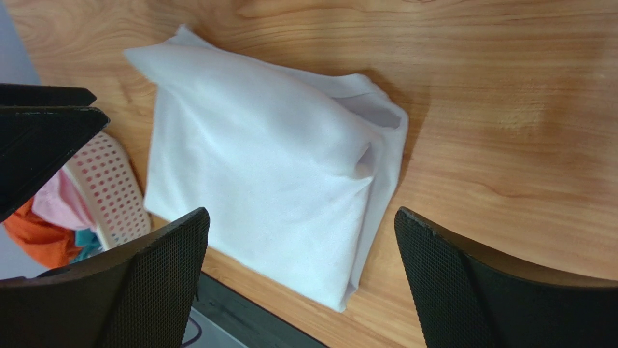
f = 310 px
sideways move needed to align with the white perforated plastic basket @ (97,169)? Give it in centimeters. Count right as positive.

-29.0

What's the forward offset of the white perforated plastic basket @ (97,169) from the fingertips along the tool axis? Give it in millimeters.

196

